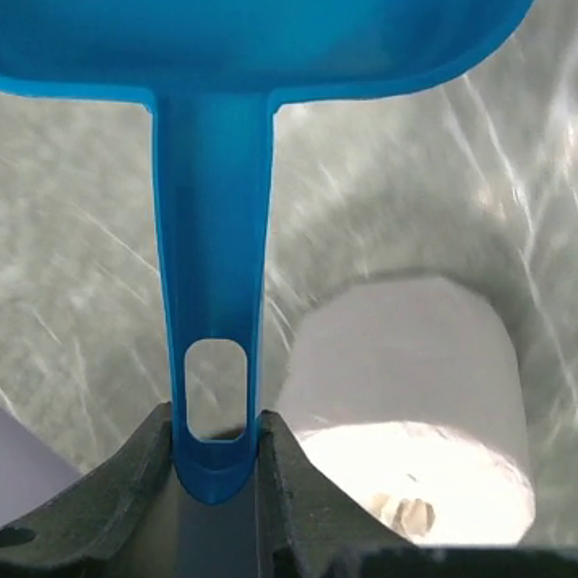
how long is the thing, the handle seen at (213, 138)
Answer in inches. Roughly is fine. Answer: 3 inches
Report the point-to-point distance between the handle seen at (213, 138) and the blue dustpan seen at (213, 41). Answer in inches. Roughly is fine. Answer: 1 inch
